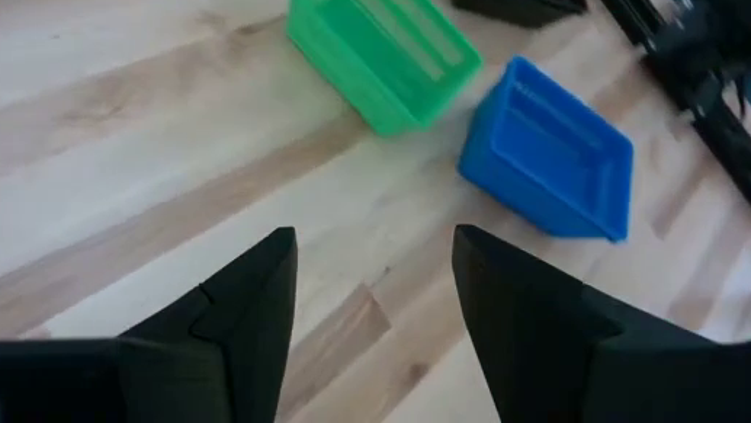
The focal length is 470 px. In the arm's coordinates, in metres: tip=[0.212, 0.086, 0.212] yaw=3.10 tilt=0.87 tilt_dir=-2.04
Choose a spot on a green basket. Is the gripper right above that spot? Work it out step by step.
Green basket: pixel (371, 31)
Where the gripper would land: (191, 328)
Gap right in the picture ≈ 0.132 m
Gap up in the picture ≈ 0.270 m
Picture right, in the arm's axes = (cos(yaw), sin(yaw)) = (cos(3.10), sin(3.10)) = (-0.999, 0.042)
Picture up, in the arm's axes = (-sin(yaw), cos(yaw)) = (-0.042, -0.999)
Move = gap right * picture right + gap up * picture up = 0.132 * (-0.999, 0.042) + 0.270 * (-0.042, -0.999) = (-0.143, -0.264) m
New position = tip + move = (0.212, 0.086) + (-0.143, -0.264) = (0.069, -0.178) m
Length of the move = sqrt((-0.143)^2 + (-0.264)^2) = 0.300 m
Lined up (within 0.02 m)? 0.300 >= 0.02, so no
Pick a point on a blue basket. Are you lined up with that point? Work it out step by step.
Blue basket: pixel (548, 156)
Where the gripper would land: (191, 328)
Gap right in the picture ≈ 0.328 m
Gap up in the picture ≈ 0.176 m
Picture right, in the arm's axes = (cos(yaw), sin(yaw)) = (cos(3.10), sin(3.10)) = (-0.999, 0.042)
Picture up, in the arm's axes = (-sin(yaw), cos(yaw)) = (-0.042, -0.999)
Move = gap right * picture right + gap up * picture up = 0.328 * (-0.999, 0.042) + 0.176 * (-0.042, -0.999) = (-0.335, -0.162) m
New position = tip + move = (0.212, 0.086) + (-0.335, -0.162) = (-0.123, -0.076) m
Length of the move = sqrt((-0.335)^2 + (-0.162)^2) = 0.372 m
Lined up (within 0.02 m)? 0.372 >= 0.02, so no
